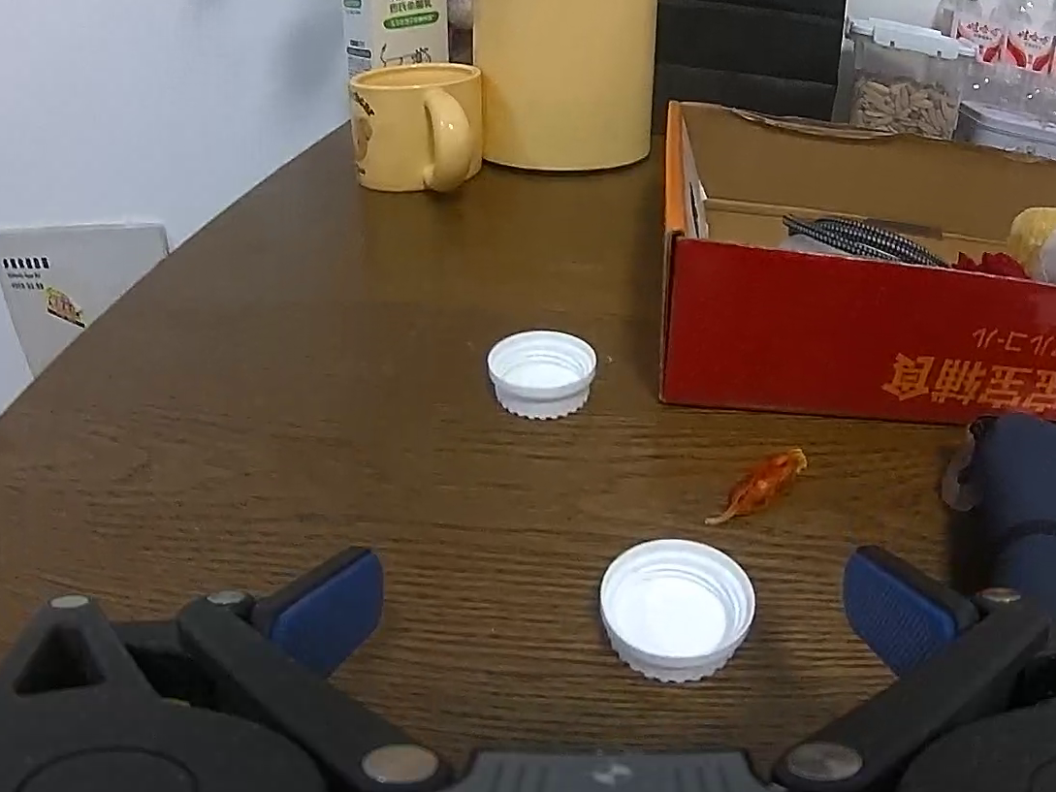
Is the claim 'the orange candy wrapper is not on the left side of the photo' correct?

yes

Someone directly behind the camera, looking where it looks, wants to face the orange candy wrapper. Should they turn right or left?

right

Suppose the image is mirrored top-to-bottom; is the orange candy wrapper then positioned higher in it than the white bottle cap at (x=676, y=619)?

no

